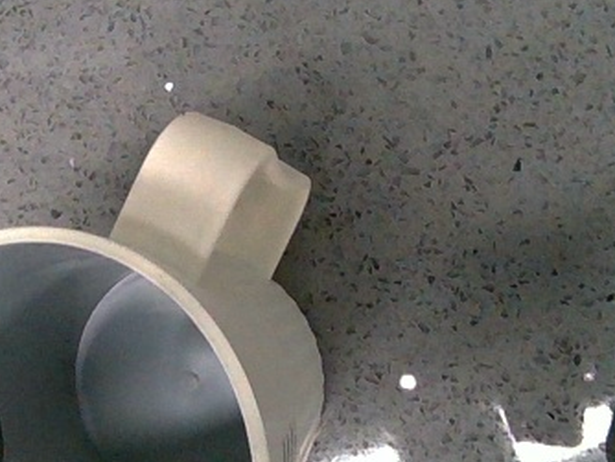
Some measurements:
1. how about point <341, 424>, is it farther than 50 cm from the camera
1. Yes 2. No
2
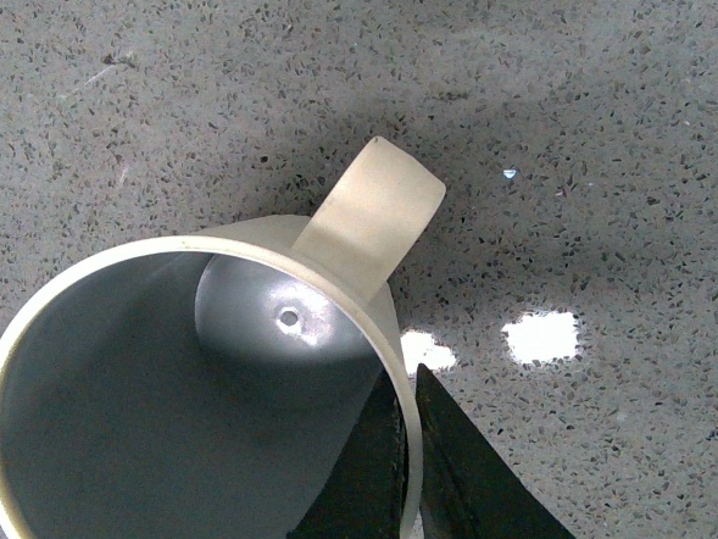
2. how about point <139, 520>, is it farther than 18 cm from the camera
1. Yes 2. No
2
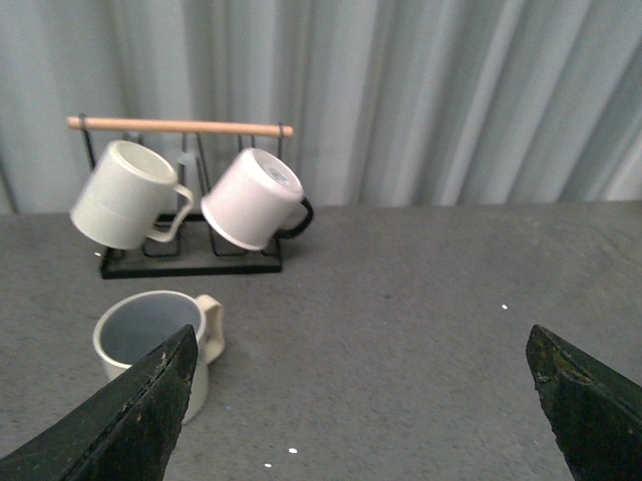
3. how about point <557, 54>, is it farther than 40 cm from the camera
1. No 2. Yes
2
